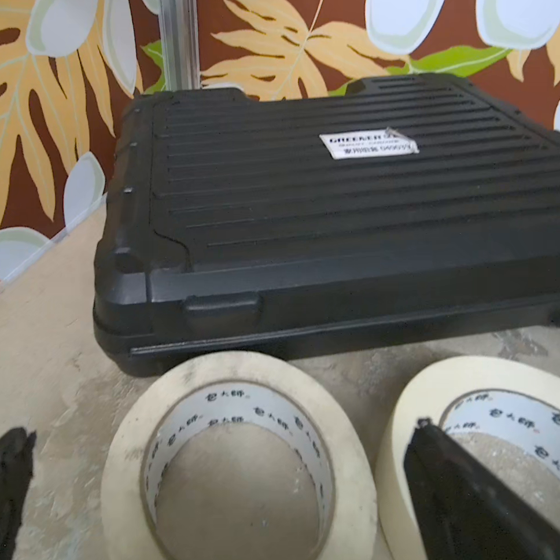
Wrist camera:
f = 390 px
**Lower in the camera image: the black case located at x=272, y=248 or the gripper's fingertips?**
the gripper's fingertips

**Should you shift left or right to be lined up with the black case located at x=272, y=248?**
right

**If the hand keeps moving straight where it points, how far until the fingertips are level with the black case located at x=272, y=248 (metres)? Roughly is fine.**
0.12

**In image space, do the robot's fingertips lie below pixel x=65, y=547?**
no

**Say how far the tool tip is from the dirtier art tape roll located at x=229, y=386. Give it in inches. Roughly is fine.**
4

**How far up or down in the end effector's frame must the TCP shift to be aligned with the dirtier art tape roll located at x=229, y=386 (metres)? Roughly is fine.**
0.07 down

